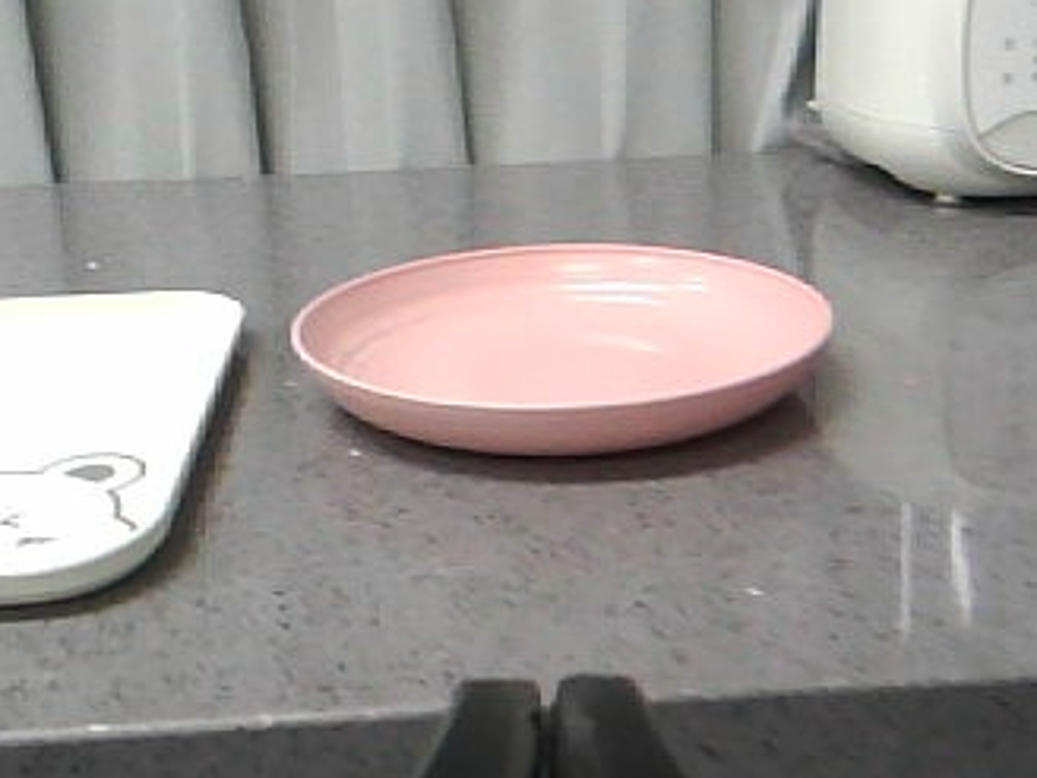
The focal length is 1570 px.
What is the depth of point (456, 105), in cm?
98.1
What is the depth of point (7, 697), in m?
0.40
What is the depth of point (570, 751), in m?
0.10
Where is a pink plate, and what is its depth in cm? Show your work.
Location: (554, 349)
Edge pixels: (295, 349), (820, 349)
Size in pixels = 820 − 295 = 525 px
Actual size ≈ 18.8 cm
Depth = focal length × actual size ÷ size in pixels = 1570 × 18.8 ÷ 525 = 56.2 cm
